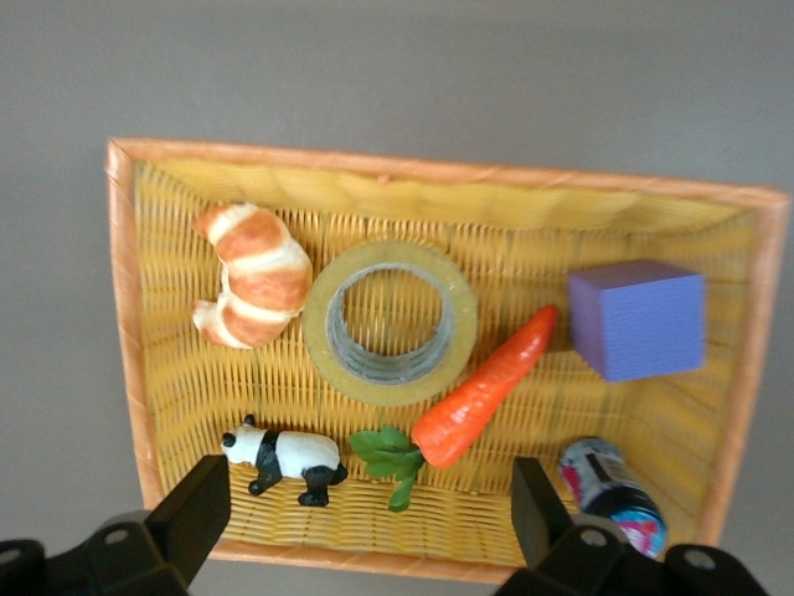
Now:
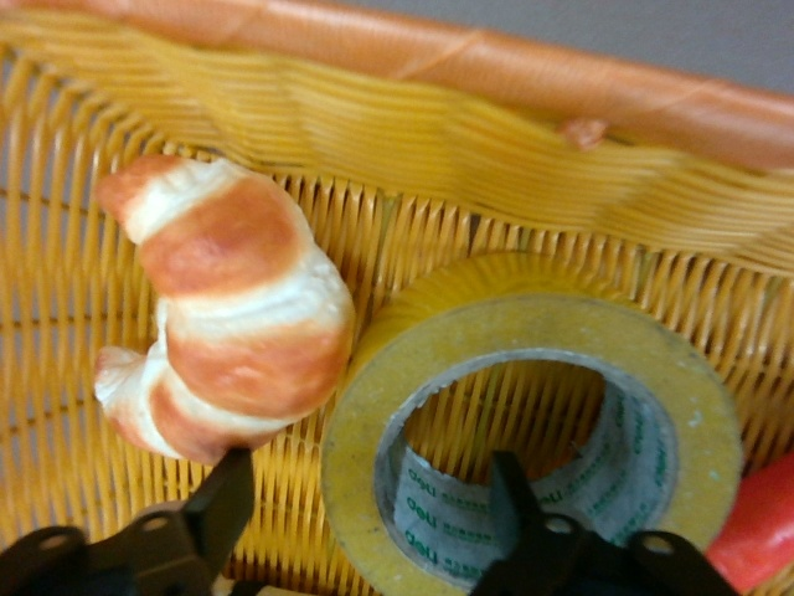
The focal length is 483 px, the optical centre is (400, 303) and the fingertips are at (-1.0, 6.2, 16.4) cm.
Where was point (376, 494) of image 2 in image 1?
[328, 340]
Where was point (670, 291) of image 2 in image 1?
[463, 243]
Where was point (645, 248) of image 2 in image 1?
[446, 224]
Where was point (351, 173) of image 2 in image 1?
[305, 206]
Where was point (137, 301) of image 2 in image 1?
[207, 280]
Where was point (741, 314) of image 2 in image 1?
[498, 250]
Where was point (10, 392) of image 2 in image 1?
[157, 323]
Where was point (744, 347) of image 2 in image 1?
[503, 266]
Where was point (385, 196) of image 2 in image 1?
[322, 215]
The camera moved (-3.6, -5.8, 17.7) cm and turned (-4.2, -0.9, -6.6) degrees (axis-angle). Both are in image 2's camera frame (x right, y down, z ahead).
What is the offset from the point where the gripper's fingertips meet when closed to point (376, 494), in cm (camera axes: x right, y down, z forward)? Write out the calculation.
In image 1: (328, 340)
Lens distortion: small
Corrected for the turn = (328, 340) rotated by (4.2, 0.9, 6.6) degrees = (334, 297)
Shift in y = 297 - 494 = -197 px
Pixels from centre = 297 - 303 = -6 px
Depth = (focal length × move down - pixels from centre × move ahead) / shift = (483 × (-5.8) - (-6) × 17.7) / (-197) = (-2801.4 - (-106.2)) / (-197) = -2695.2 / (-197) = 13.7 cm
Right of the camera = (x - centre x) × depth / focal length = (376 - 400) × 13.7 / 483 = -0.7 cm
Down from the camera = (y - centre y) × depth / focal length = (494 - 303) × 13.7 / 483 = 5.4 cm
From the fingertips = (right, down, depth) - fingertips = (-0.7, 5.4, 13.7) - (-1.0, 6.2, 16.4) = (0.3, -0.8, -2.7) cm
Between the fingers? maybe
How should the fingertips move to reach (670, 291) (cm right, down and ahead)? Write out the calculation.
In image 1: (463, 243)
Lens distortion: small
Corrected for the turn = (463, 243) rotated by (4.2, 0.9, 6.6) degrees = (480, 215)
Shift in x = 480 - 670 = -190 px
Pixels from centre = 480 - 400 = 80 px
Depth = (focal length × move right - pixels from centre × move ahead) / shift = (483 × (-3.6) - 80 × 17.7) / (-190) = (-1738.8 - 1416) / (-190) = -3154.8 / (-190) = 16.6 cm
Right of the camera = (x - centre x) × depth / focal length = (670 - 400) × 16.6 / 483 = 9.3 cm
Down from the camera = (y - centre y) × depth / focal length = (291 - 303) × 16.6 / 483 = -0.4 cm
From the fingertips = (right, down, depth) - fingertips = (9.3, -0.4, 16.6) - (-1.0, 6.2, 16.4) = (10.3, -6.6, 0.2) cm
Between the fingers? no
